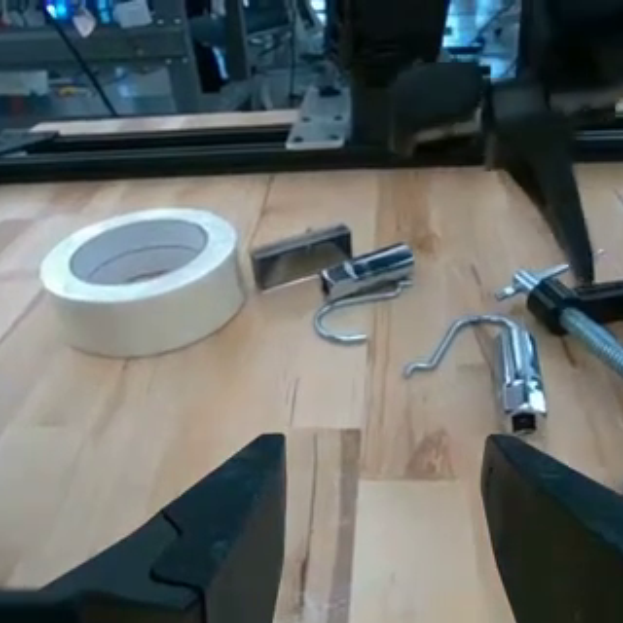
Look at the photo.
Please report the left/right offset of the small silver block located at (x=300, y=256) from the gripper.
3.5 cm left or so.
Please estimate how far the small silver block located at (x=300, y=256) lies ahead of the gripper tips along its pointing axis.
The small silver block located at (x=300, y=256): 29.3 cm.
